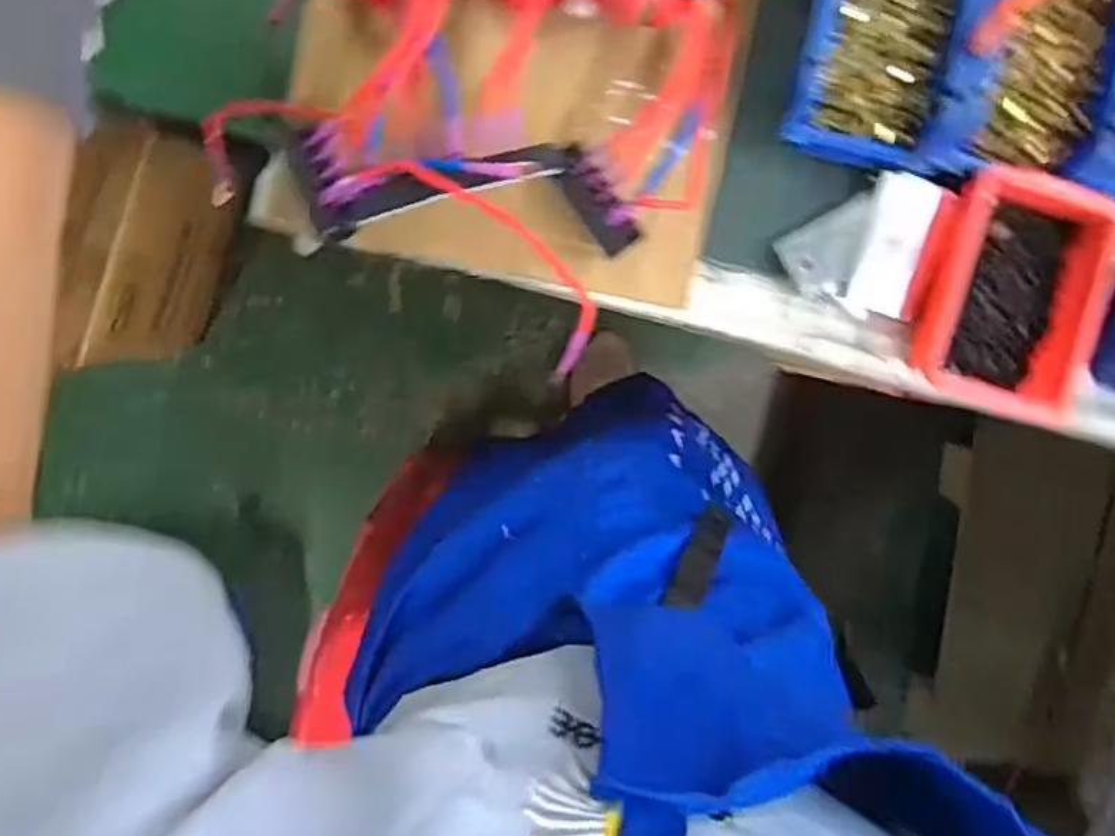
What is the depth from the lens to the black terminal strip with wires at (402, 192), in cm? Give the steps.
Edge pixels: (295, 183), (626, 201)
Physical size across the line of sight ≈ 21.3 cm
Apparent size = sqrt((626 - 295)^2 + (201 - 183)^2) = 331 px
Focal length ≈ 810 px
Depth = focal length * physical size / apparent size = 810 * 21.3 / 331 = 52.1 cm
